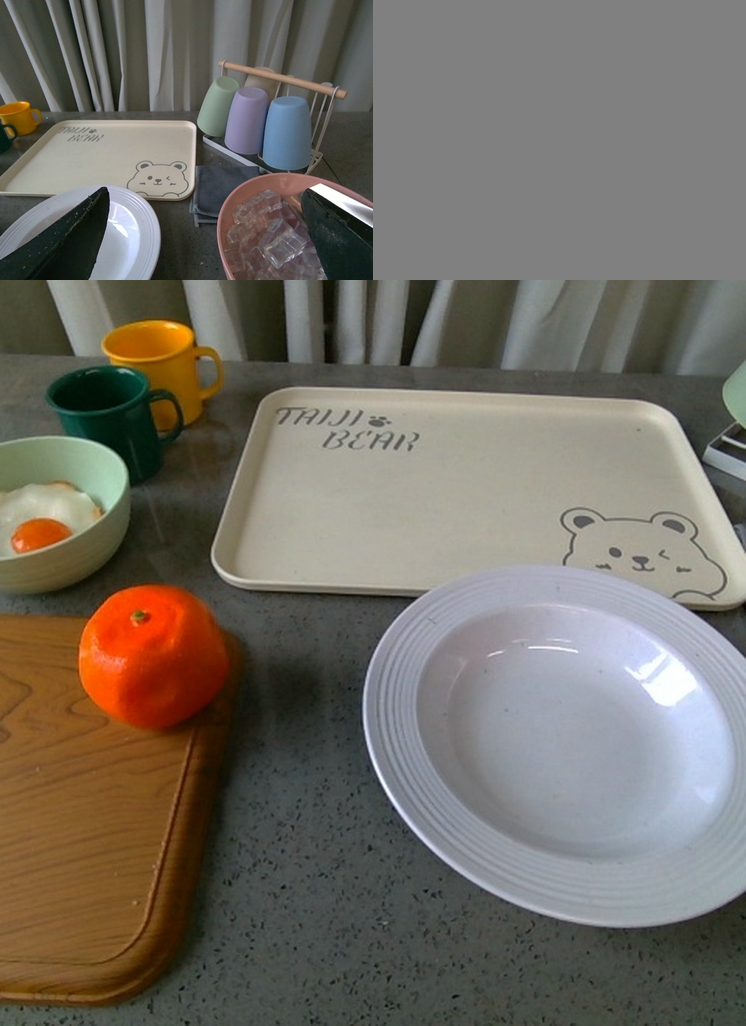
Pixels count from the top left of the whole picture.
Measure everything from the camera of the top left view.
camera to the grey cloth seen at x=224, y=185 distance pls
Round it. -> The camera is 41 cm from the grey cloth seen at x=224, y=185.
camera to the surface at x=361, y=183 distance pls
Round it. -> The camera is 43 cm from the surface at x=361, y=183.
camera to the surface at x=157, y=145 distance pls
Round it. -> The camera is 54 cm from the surface at x=157, y=145.
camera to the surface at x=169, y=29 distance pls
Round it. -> The camera is 54 cm from the surface at x=169, y=29.
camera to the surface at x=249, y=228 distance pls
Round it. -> The camera is 28 cm from the surface at x=249, y=228.
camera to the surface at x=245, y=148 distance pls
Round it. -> The camera is 41 cm from the surface at x=245, y=148.
